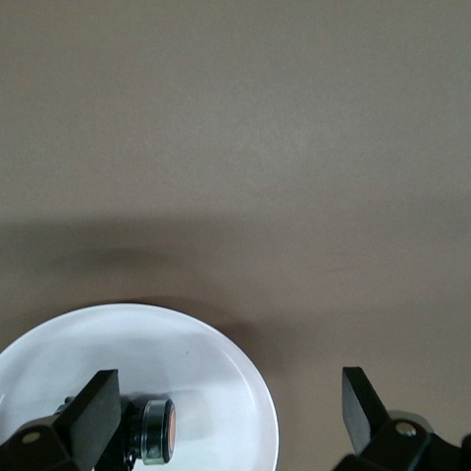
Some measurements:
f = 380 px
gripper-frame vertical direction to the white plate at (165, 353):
down
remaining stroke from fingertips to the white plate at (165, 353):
7 cm
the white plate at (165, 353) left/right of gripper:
left
